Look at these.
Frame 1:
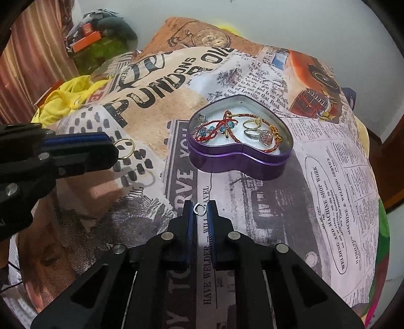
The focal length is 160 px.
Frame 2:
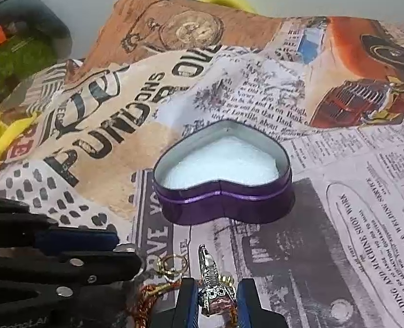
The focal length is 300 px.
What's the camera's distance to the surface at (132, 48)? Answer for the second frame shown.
0.58 m
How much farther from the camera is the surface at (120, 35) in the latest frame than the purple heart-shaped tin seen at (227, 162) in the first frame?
0.49 m
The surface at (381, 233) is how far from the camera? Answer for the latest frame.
0.18 m
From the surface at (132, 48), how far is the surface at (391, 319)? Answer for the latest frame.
0.61 m
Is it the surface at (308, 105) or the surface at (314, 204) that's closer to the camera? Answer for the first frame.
The surface at (314, 204)
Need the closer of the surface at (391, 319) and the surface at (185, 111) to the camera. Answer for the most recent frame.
The surface at (391, 319)
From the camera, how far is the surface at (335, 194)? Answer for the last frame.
0.22 m
